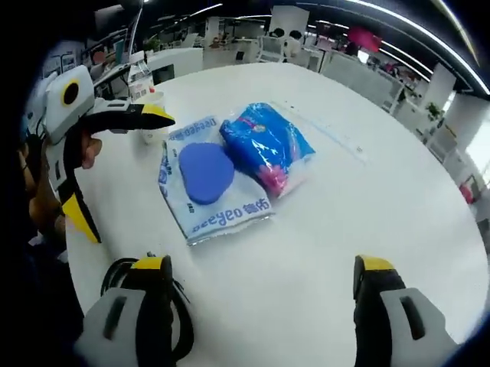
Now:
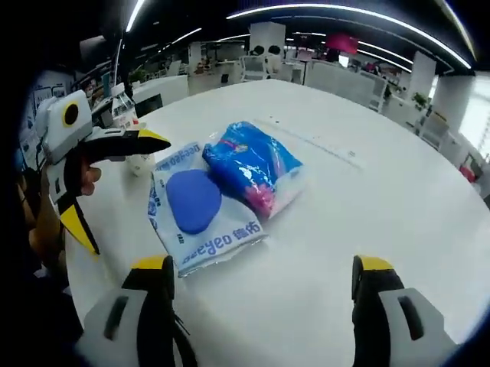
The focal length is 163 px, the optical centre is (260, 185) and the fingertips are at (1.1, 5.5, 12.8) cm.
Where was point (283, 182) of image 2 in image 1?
[297, 166]
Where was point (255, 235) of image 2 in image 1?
[264, 212]
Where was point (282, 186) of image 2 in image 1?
[295, 170]
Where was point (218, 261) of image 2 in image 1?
[227, 232]
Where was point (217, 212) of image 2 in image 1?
[229, 186]
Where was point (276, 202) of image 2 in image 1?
[287, 183]
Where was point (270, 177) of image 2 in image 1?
[285, 159]
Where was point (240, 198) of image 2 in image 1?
[252, 175]
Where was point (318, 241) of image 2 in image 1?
[320, 226]
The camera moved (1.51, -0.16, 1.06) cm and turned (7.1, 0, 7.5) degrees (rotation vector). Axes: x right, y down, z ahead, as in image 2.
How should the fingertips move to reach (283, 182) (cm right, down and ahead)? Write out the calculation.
Same point in image 1: (297, 166)
Lens distortion: small
Corrected for the turn = (297, 166) rotated by (-7.1, 0, -7.5) degrees = (295, 182)
Shift in x = 295 - 283 = 12 px
Pixels from centre = 295 - 260 = 35 px
Depth = (focal length × move right - pixels from centre × move ahead) / shift = (163 × 1.51 - 35 × 1.06) / 12 = (246.13 - 37.1) / 12 = 209.03 / 12 = 17.4 cm
Right of the camera = (x - centre x) × depth / focal length = (283 - 260) × 17.4 / 163 = 2.5 cm
Down from the camera = (y - centre y) × depth / focal length = (182 - 185) × 17.4 / 163 = -0.3 cm
Offset = (right, down, depth) - fingertips = (2.5, -0.3, 17.4) - (1.1, 5.5, 12.8) = (1.4, -5.8, 4.6) cm
Between the fingers? no
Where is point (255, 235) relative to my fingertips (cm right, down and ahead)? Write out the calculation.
Same point in image 1: (264, 212)
Lens distortion: small
Corrected for the turn = (264, 212) rotated by (-7.1, 0, -7.5) degrees = (269, 232)
Shift in x = 269 - 255 = 14 px
Pixels from centre = 269 - 260 = 9 px
Depth = (focal length × move right - pixels from centre × move ahead) / shift = (163 × 1.51 - 9 × 1.06) / 14 = (246.13 - 9.54) / 14 = 236.59 / 14 = 16.9 cm
Right of the camera ≈ -0.6 cm
Down from the camera ≈ 5.4 cm
Offset = (right, down, depth) - fingertips = (-0.6, 5.4, 16.9) - (1.1, 5.5, 12.8) = (-1.7, -0.1, 4.1) cm
Between the fingers? no
